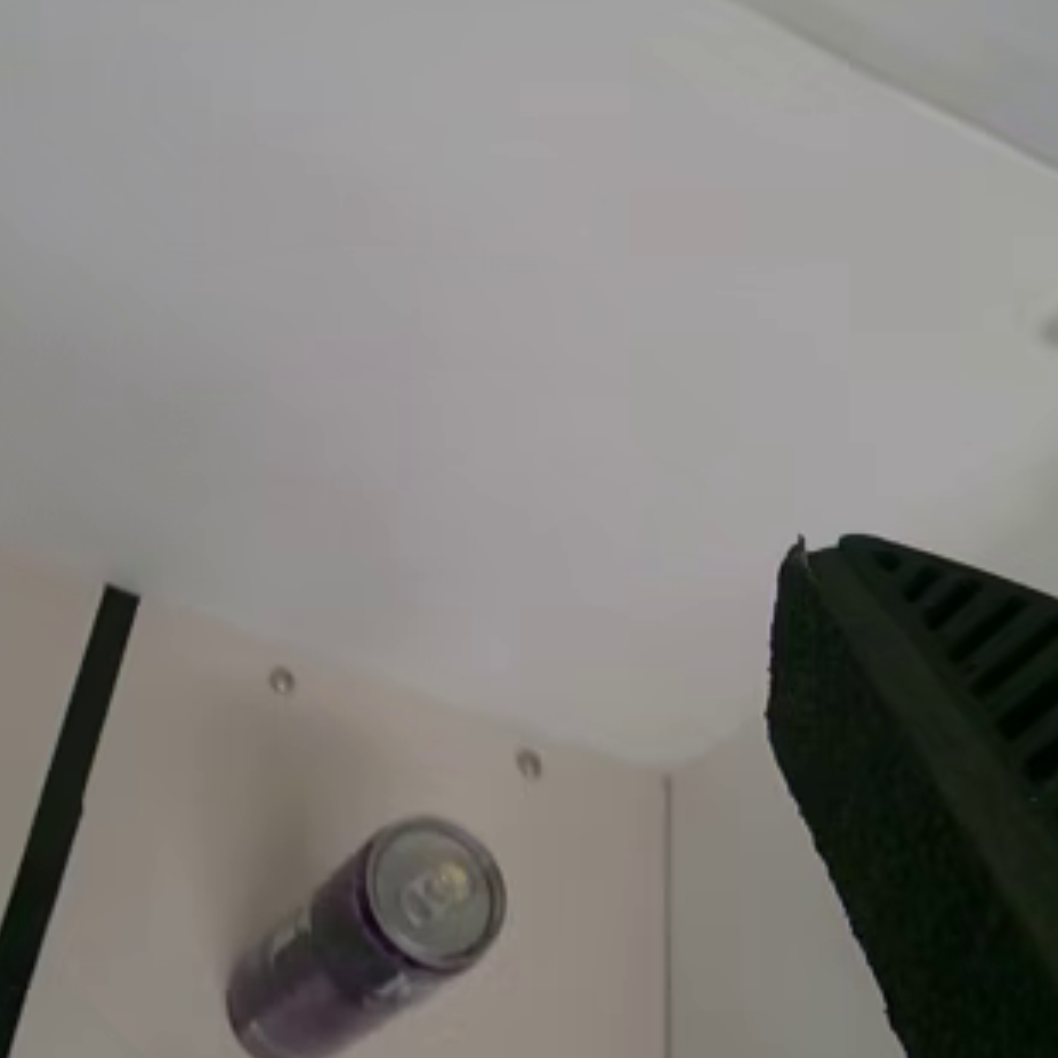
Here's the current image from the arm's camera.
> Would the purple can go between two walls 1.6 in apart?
no
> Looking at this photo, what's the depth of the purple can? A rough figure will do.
18 in
